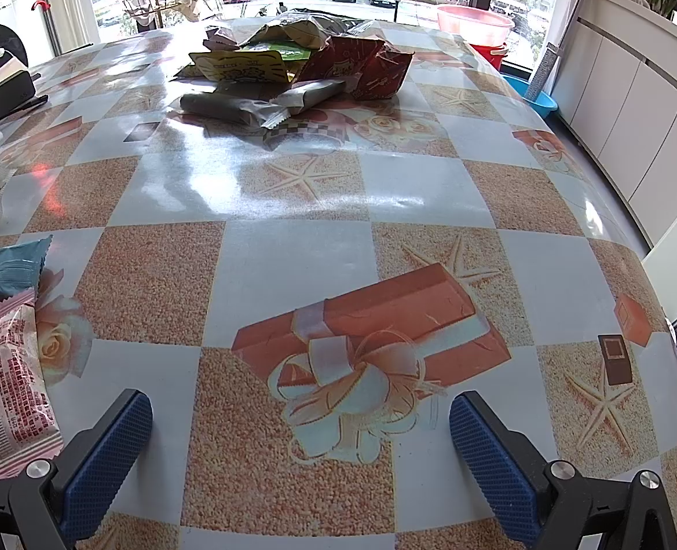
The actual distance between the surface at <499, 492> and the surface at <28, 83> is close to 22 in.
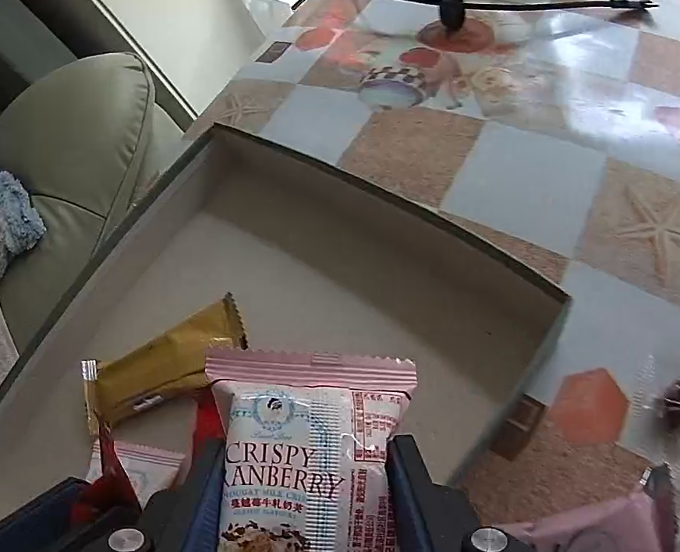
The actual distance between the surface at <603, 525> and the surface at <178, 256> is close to 9 in.
